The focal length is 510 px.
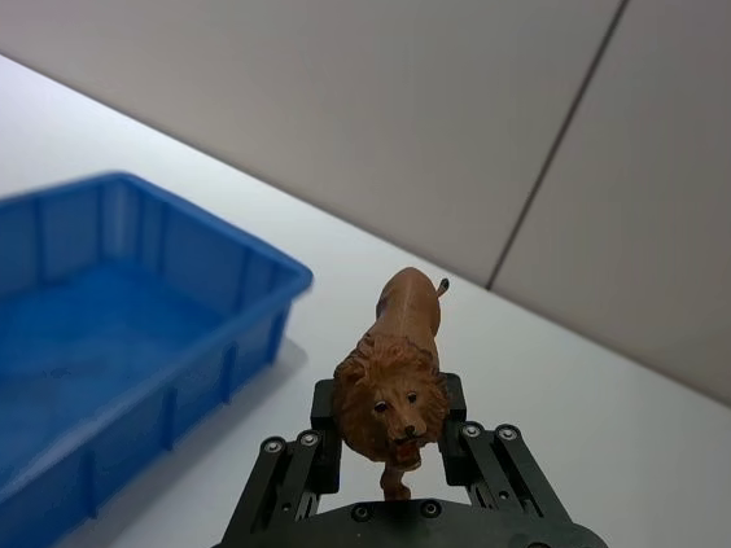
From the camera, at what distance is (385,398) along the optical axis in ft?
0.46

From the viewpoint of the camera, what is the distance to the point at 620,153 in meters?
0.44

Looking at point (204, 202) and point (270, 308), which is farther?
point (204, 202)

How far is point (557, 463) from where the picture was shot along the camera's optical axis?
35.2cm

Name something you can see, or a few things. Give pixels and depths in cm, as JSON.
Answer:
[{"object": "lion toy", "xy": [398, 371], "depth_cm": 14.7}, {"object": "box", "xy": [156, 342], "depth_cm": 33.9}]

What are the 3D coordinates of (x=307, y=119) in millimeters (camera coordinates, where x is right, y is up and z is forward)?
(-63, 170, 560)

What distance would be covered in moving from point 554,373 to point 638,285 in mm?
123

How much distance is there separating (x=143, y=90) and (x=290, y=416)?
0.51 m

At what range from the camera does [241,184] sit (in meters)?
0.58

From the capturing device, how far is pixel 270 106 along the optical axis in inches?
22.60

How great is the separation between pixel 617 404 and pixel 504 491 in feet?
1.17

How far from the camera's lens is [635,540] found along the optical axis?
314mm

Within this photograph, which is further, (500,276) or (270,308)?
(500,276)

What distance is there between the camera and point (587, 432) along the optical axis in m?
0.39

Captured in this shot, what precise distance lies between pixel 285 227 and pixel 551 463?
327 millimetres

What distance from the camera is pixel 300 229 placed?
53.1 centimetres

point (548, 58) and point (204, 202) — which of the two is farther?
point (204, 202)

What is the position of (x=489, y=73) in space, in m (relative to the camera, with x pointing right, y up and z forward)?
(0.114, 0.185, 0.462)
